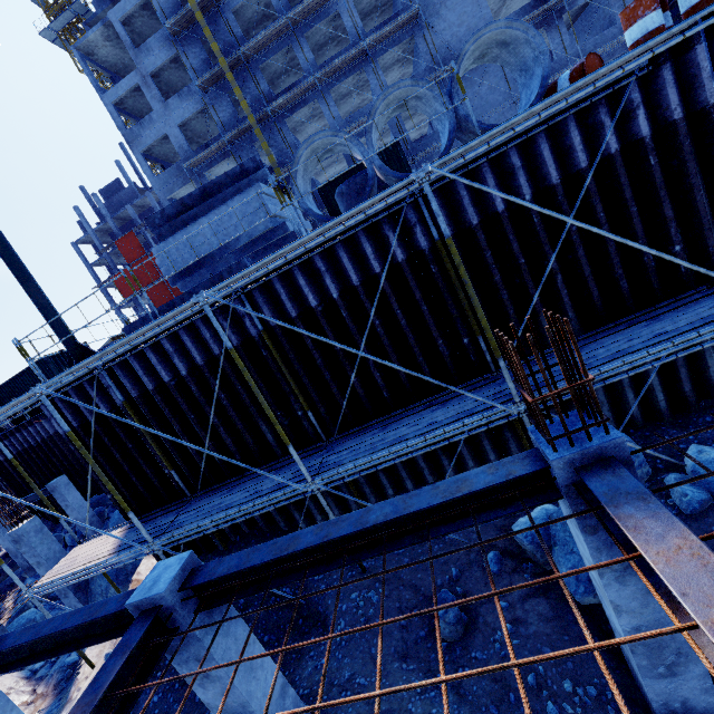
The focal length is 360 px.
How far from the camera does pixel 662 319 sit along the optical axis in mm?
6199

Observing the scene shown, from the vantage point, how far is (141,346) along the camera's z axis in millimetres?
8047

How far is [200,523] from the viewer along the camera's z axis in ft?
24.2

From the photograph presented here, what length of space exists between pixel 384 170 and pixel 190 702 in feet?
36.3

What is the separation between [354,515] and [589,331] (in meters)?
6.11

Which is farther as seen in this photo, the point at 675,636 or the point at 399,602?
the point at 399,602

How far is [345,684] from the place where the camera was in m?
5.77

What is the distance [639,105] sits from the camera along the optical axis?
5898 millimetres

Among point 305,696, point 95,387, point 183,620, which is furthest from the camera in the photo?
point 95,387

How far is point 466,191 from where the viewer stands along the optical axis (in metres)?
6.56

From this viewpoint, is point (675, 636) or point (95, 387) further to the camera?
point (95, 387)

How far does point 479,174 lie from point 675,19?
587cm

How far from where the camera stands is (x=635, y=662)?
3.63m

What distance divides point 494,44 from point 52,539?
18.1 meters

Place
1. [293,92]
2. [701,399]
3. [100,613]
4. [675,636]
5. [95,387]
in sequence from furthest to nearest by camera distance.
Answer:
[293,92] → [95,387] → [701,399] → [100,613] → [675,636]

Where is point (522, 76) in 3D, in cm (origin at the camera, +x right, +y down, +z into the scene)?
(332, -562, 715)

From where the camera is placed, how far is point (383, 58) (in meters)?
27.4

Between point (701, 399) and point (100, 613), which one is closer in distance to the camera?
point (100, 613)

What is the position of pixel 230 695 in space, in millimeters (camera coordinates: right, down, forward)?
(-1591, 4253, 4484)

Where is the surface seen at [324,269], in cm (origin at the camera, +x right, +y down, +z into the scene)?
(-67, -177, 723)

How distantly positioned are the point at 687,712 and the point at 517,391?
13.5 ft

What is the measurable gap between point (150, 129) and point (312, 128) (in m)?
13.6

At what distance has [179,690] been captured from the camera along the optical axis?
718 centimetres
